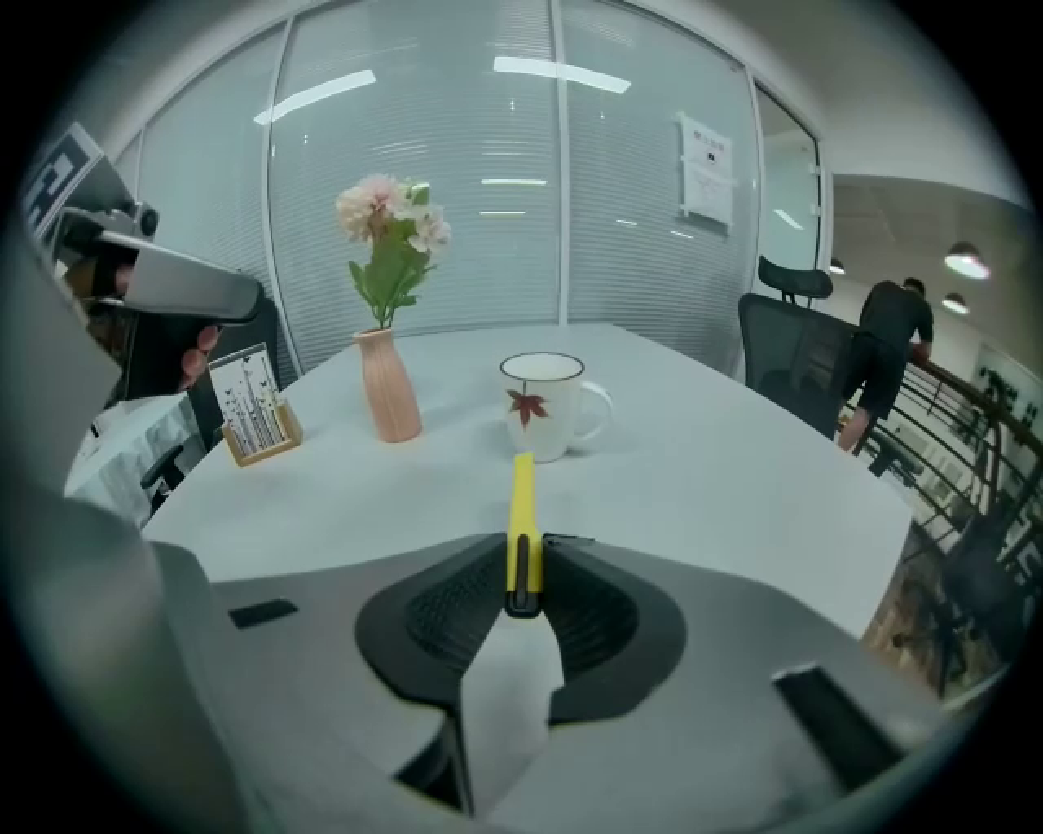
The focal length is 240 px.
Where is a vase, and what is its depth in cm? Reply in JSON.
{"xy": [388, 390], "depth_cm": 25.0}
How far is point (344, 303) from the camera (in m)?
0.757
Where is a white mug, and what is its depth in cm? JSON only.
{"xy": [545, 386], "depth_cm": 19.4}
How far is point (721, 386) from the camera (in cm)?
40.0
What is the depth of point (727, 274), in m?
0.921
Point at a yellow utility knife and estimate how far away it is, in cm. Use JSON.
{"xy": [523, 539], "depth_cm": 11.5}
